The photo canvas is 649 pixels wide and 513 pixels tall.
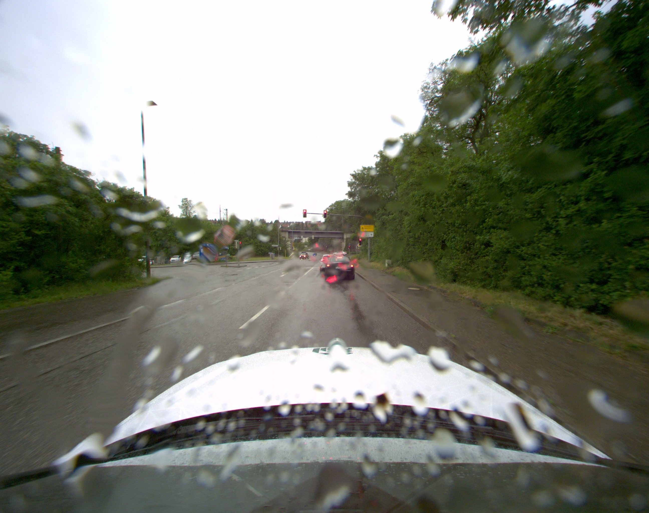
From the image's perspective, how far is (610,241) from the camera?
4322mm

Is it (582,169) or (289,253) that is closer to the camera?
(582,169)

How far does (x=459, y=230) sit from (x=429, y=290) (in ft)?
9.27

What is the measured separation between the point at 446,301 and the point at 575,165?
406 centimetres

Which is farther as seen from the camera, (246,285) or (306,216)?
(306,216)

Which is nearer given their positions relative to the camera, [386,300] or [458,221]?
[386,300]

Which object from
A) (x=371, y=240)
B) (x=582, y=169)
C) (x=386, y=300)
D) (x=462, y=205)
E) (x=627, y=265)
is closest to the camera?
(x=627, y=265)

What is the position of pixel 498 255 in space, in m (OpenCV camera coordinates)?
(5.04, 0.01, 7.20)

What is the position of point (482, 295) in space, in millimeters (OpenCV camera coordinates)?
(4481, 1177, 7085)

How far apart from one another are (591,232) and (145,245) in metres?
18.0

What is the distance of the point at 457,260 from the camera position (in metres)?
9.56

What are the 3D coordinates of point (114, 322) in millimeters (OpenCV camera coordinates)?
(-4739, 1463, 5368)

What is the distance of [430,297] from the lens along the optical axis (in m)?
7.54

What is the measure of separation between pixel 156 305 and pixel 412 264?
1246 centimetres

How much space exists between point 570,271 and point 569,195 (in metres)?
1.62

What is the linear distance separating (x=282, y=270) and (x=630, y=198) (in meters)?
18.8

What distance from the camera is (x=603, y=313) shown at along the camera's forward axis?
4.70 metres

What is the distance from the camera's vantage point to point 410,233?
1544cm

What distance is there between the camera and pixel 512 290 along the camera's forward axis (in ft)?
22.5

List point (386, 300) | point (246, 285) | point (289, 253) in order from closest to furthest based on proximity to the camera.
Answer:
point (386, 300) → point (246, 285) → point (289, 253)

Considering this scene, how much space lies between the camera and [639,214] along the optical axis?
4.00 meters

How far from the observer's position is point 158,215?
13522 mm

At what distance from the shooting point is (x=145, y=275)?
44.6 ft
